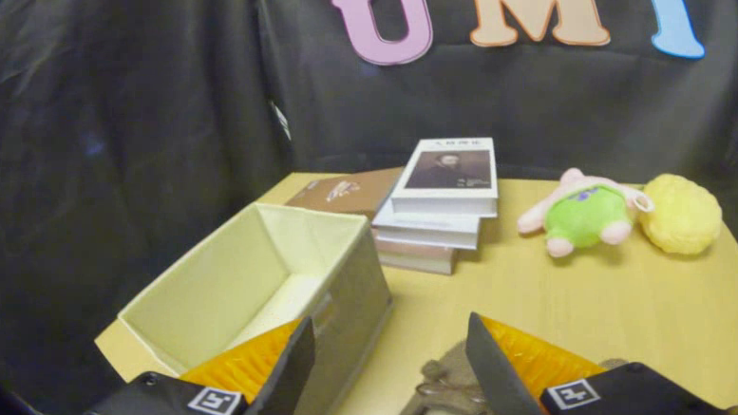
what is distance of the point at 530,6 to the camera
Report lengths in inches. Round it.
~21 in.
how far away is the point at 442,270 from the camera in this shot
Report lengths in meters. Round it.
~0.45 m.
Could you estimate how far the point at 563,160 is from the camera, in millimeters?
~722 mm.
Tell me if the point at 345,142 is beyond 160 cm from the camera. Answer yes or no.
No.
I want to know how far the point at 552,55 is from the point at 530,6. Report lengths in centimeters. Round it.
~16 cm.
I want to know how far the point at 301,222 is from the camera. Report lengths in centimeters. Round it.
~39 cm.
